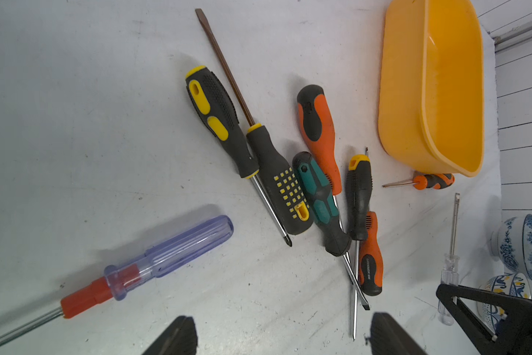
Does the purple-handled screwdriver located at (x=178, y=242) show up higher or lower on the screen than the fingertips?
higher
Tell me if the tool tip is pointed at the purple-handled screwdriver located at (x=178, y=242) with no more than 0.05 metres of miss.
nope
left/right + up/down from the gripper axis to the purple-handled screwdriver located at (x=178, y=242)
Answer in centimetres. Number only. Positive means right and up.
(-6.4, -2.1)
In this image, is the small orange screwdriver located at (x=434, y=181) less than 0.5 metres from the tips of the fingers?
yep
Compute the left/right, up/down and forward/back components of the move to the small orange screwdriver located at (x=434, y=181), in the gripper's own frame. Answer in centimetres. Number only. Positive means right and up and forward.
(22.6, -6.8, 24.9)
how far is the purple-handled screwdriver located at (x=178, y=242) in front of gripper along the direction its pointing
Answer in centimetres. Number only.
6.9
